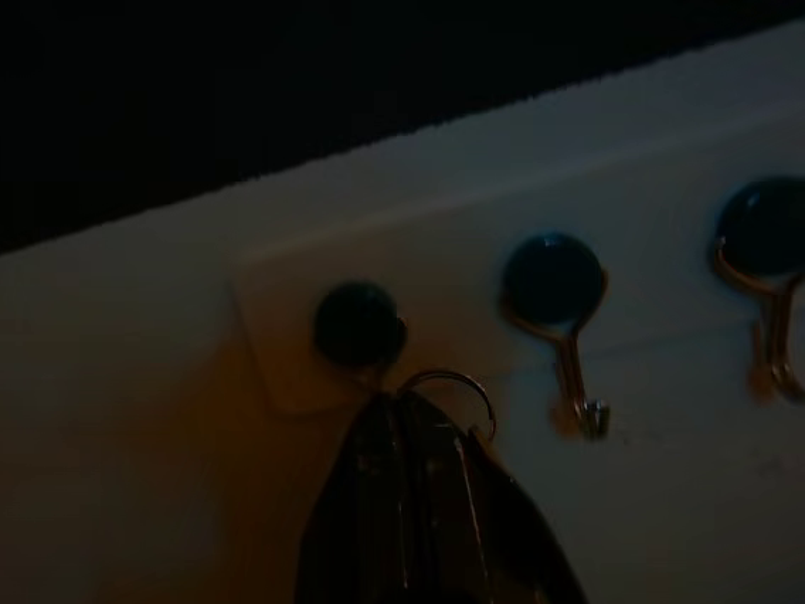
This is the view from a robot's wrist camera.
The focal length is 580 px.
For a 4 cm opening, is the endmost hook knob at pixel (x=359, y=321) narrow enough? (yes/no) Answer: yes
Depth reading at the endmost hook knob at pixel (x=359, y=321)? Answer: 13.6 cm
